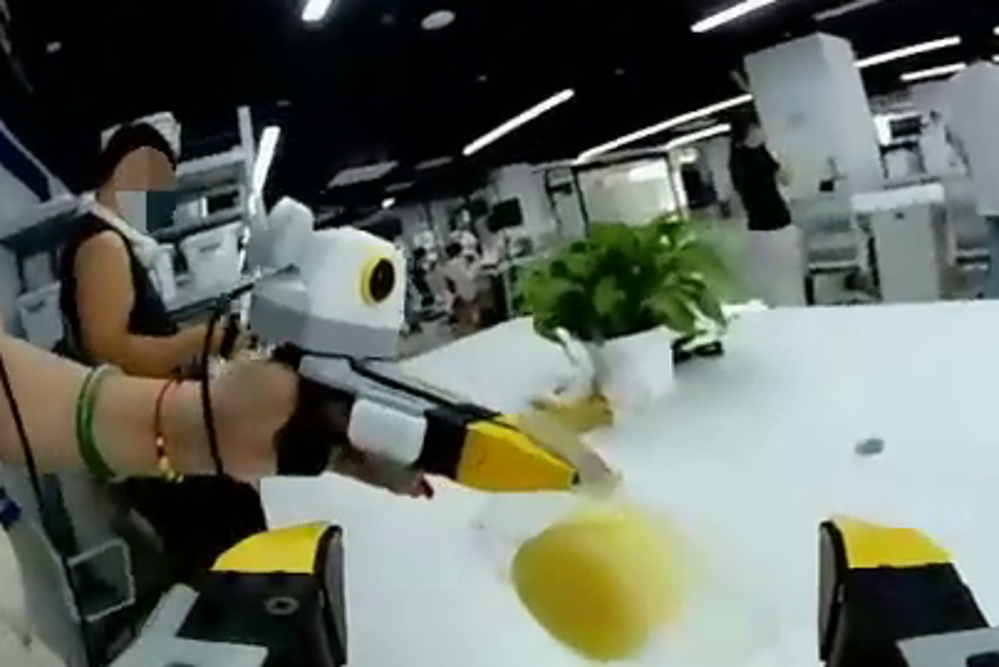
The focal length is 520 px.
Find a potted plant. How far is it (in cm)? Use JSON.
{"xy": [630, 286], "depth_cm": 85.1}
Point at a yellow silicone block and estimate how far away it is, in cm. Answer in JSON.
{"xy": [603, 581], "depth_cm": 19.5}
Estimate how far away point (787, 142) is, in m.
4.869
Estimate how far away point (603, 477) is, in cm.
22.0
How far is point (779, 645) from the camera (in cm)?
31.7
